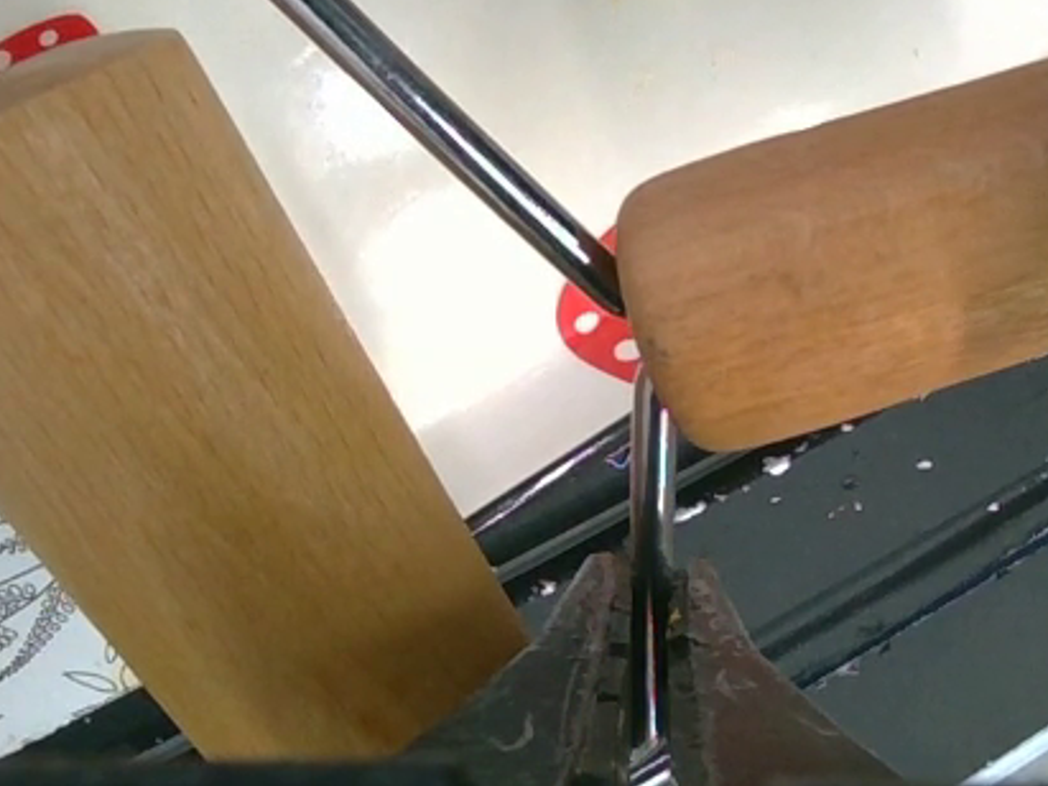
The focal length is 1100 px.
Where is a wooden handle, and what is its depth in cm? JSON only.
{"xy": [47, 248], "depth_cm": 8.9}
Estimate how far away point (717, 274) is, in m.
0.10
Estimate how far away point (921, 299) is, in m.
0.10
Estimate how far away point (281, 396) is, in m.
0.10
